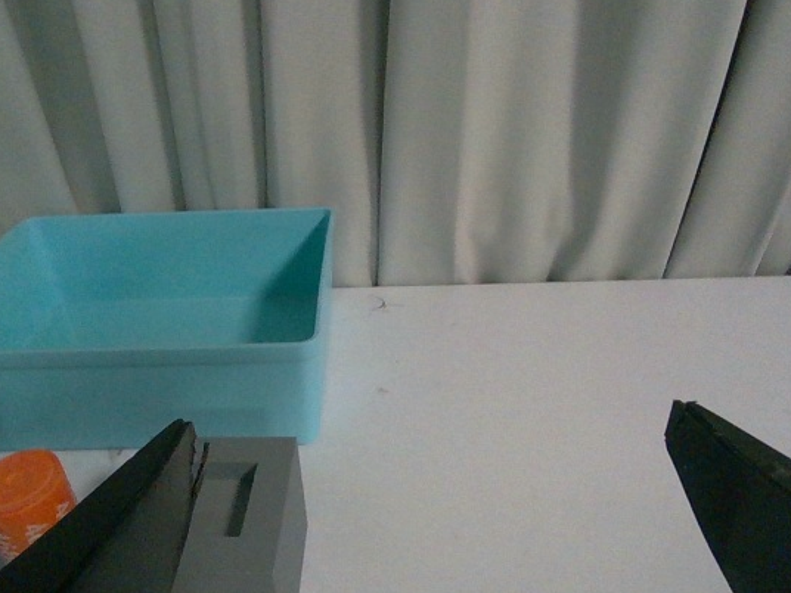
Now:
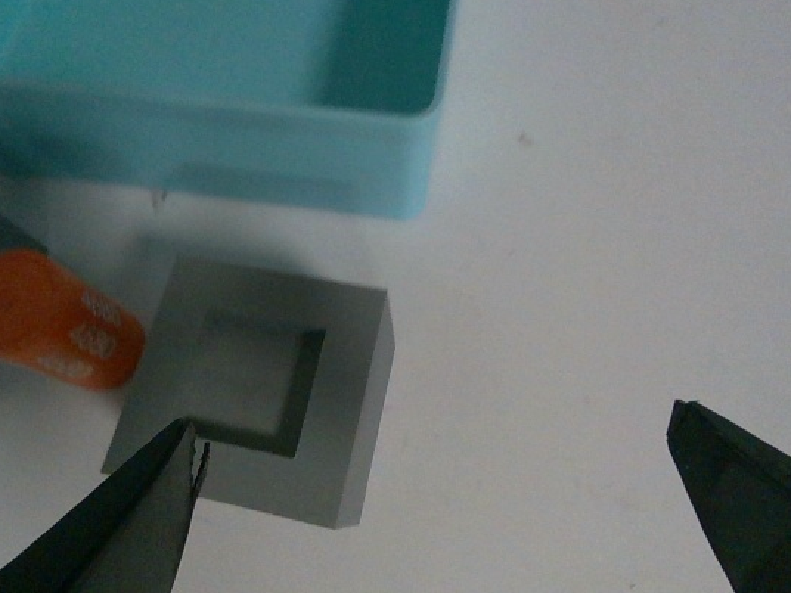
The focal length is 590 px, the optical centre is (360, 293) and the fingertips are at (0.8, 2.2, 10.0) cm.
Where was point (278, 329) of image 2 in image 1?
[222, 467]
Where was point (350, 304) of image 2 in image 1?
[271, 447]
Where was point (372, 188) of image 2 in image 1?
[280, 410]
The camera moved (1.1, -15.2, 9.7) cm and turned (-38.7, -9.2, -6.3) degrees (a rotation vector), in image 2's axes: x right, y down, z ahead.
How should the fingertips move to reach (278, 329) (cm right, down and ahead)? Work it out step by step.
Same point in image 1: (222, 467)
Lens distortion: small
Without the rotation = (222, 467) rotated by (38.7, 9.2, 6.3) degrees = (323, 40)
Disparity in y = 40 - 329 = -289 px
Pixels from centre = 40 - 293 = -253 px
Depth = (focal length · move down - pixels from centre · move ahead) / disparity = (590 · (-15.2) - (-253) · 9.7) / (-289) = (-8968 - (-2454.1)) / (-289) = -6513.9 / (-289) = 22.5 cm
Right of the camera = (x - centre x) · depth / focal length = (278 - 360) · 22.5 / 590 = -3.1 cm
Down from the camera = (y - centre y) · depth / focal length = (329 - 293) · 22.5 / 590 = 1.4 cm
From the fingertips = (right, down, depth) - fingertips = (-3.1, 1.4, 22.5) - (0.8, 2.2, 10.0) = (-3.9, -0.8, 12.5) cm
Would closing now pinch that exact spot? no
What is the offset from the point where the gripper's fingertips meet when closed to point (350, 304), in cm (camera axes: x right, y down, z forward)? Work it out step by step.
Same point in image 1: (271, 447)
Lens distortion: small
Without the rotation = (271, 447) rotated by (38.7, 9.2, 6.3) degrees = (374, 24)
Disparity in y = 24 - 304 = -280 px
Pixels from centre = 24 - 293 = -269 px
Depth = (focal length · move down - pixels from centre · move ahead) / disparity = (590 · (-15.2) - (-269) · 9.7) / (-280) = (-8968 - (-2609.3)) / (-280) = -6358.7 / (-280) = 22.7 cm
Right of the camera = (x - centre x) · depth / focal length = (350 - 360) · 22.7 / 590 = -0.4 cm
Down from the camera = (y - centre y) · depth / focal length = (304 - 293) · 22.7 / 590 = 0.4 cm
From the fingertips = (right, down, depth) - fingertips = (-0.4, 0.4, 22.7) - (0.8, 2.2, 10.0) = (-1.2, -1.8, 12.7) cm
Would closing now pinch that exact spot? no
